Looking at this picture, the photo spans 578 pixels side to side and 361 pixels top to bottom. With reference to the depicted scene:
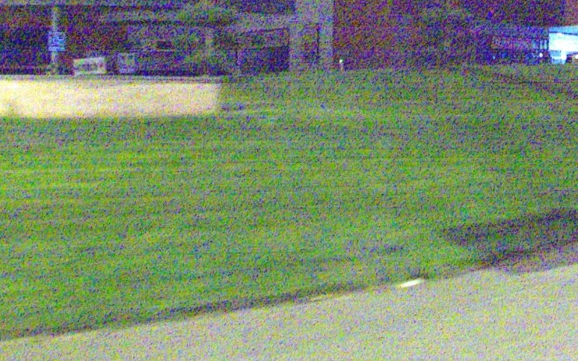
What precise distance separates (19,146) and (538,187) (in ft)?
15.9

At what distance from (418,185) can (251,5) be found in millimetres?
48197

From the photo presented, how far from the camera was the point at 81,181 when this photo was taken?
20.6 feet

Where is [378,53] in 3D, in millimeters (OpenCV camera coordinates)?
(5683, -7770, 46940)

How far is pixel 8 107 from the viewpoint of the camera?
843cm

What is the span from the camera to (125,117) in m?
7.85

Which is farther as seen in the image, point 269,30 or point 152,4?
point 269,30

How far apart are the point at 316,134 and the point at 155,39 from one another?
61.1 meters

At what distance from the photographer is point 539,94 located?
12.6 metres

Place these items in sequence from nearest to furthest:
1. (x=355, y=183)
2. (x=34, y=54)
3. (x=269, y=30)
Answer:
1. (x=355, y=183)
2. (x=269, y=30)
3. (x=34, y=54)

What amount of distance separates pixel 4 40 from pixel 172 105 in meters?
59.4

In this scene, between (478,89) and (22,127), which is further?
(478,89)

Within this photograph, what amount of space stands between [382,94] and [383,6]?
1382 inches

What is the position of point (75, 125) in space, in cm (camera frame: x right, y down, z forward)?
(-197, -52, 749)

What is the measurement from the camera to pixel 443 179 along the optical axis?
7.26 m

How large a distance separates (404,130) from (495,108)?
293 cm

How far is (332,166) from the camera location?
720 cm

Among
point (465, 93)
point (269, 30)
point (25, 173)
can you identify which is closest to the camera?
point (25, 173)

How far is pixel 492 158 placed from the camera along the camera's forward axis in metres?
8.38

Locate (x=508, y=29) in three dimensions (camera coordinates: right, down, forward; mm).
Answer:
(15263, -10014, 49655)

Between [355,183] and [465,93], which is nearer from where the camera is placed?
[355,183]

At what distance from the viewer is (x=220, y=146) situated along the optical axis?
7277 millimetres

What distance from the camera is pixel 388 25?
151 feet
